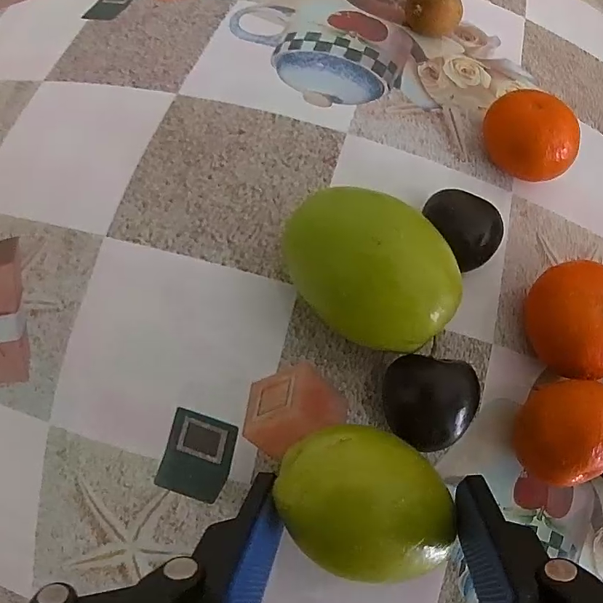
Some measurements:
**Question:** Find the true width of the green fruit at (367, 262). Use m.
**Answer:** 0.048m

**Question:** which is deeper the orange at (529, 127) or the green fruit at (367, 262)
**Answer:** the orange

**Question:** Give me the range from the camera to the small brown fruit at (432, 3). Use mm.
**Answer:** 138mm

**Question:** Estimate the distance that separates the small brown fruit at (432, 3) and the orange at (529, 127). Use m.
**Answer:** 0.074m

